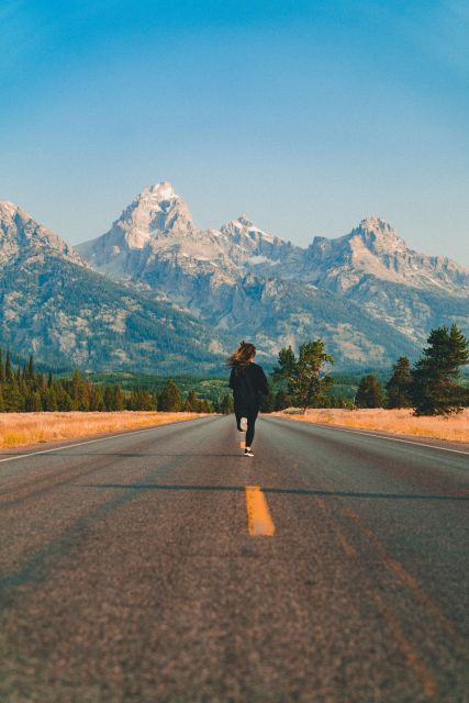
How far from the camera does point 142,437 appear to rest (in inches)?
778

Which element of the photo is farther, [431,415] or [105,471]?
[431,415]

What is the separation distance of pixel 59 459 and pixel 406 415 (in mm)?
50175

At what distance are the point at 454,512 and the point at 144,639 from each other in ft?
15.7

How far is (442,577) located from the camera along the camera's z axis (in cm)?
371

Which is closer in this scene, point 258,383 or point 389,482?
point 389,482

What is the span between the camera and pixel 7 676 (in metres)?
2.21

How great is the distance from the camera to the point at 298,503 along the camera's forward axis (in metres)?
6.42

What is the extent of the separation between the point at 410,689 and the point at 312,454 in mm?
10913

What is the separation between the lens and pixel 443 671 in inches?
91.3

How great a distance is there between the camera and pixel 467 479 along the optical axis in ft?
30.1

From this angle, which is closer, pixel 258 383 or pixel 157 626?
pixel 157 626

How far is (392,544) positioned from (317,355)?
7447 cm

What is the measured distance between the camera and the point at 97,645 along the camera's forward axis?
2.51 metres

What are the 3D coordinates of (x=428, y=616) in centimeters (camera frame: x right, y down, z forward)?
(108, 148, 295)

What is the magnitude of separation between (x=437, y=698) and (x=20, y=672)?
1721 millimetres

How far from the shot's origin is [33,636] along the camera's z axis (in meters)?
2.59

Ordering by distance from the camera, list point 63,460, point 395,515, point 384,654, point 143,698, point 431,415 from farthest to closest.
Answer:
point 431,415 → point 63,460 → point 395,515 → point 384,654 → point 143,698

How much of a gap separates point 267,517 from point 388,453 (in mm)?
9103

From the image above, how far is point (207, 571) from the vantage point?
12.1 feet

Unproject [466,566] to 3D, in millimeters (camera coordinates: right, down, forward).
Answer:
(1766, 1636, 4035)

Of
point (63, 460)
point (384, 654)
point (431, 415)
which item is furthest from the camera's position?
point (431, 415)

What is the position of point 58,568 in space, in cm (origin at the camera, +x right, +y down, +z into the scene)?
(-124, 153, 373)
